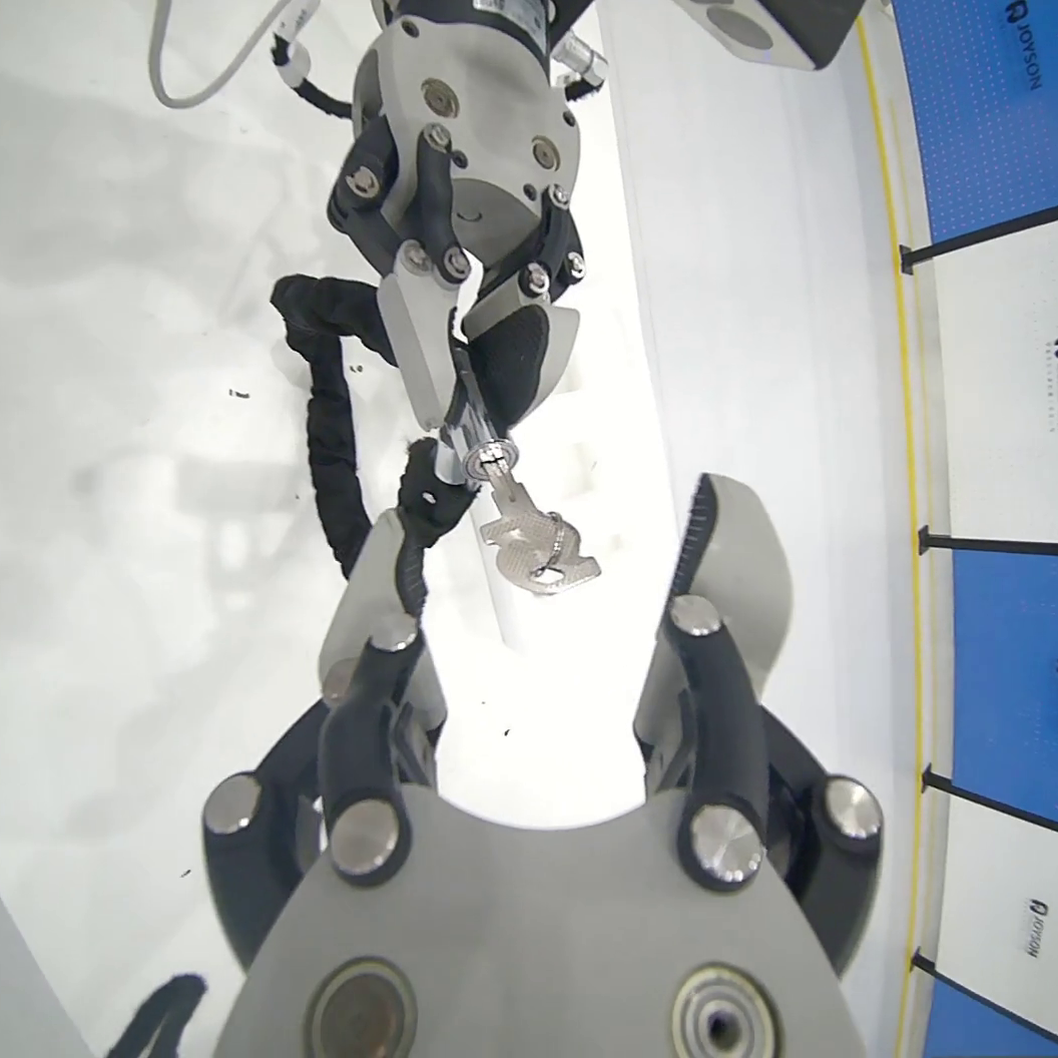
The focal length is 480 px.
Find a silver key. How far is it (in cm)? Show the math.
Pixel: (540, 560)
Opposite edges: (497, 565), (546, 513)
Span in pixels = √((546 - 497)² + (565 - 513)²) = 71 px
Physical span ≈ 2.0 cm
Depth = focal length · physical span / span in pixels = 480 · 2.0 / 71 = 13.5 cm
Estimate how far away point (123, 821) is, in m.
0.289
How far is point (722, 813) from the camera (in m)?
0.059
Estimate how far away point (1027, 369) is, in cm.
222.6
